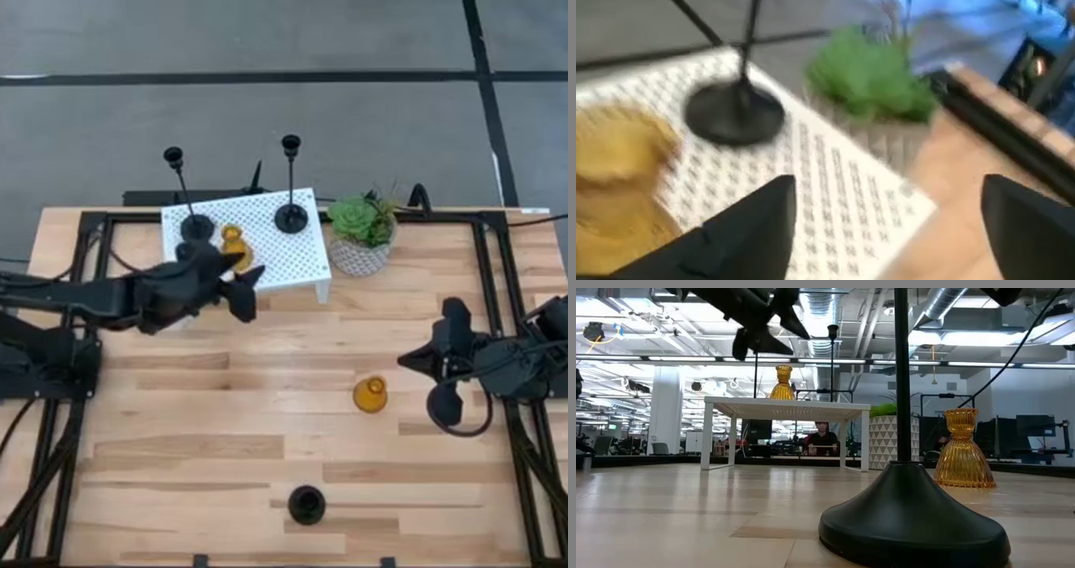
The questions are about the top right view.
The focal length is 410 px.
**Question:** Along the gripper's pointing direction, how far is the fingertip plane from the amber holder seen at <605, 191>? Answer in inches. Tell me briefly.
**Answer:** Looks like 1.1 in.

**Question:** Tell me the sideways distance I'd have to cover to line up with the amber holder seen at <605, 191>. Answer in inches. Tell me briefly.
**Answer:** Should be 3.8 in left.

